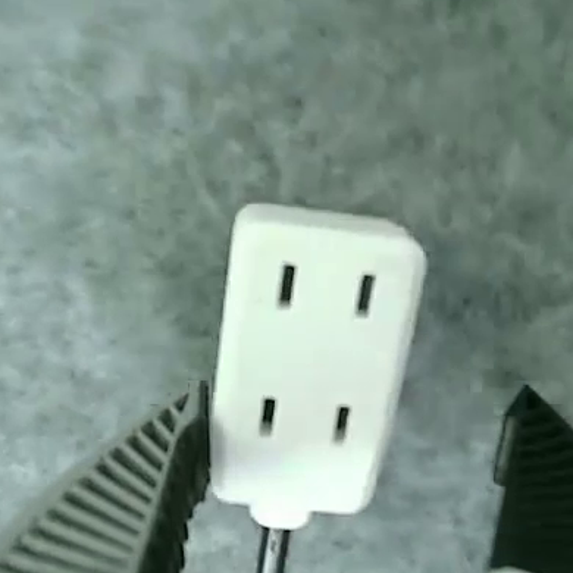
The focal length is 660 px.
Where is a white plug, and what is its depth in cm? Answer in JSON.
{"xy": [322, 284], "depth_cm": 10.1}
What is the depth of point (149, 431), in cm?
11.0
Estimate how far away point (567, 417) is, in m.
0.127
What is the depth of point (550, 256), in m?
0.119
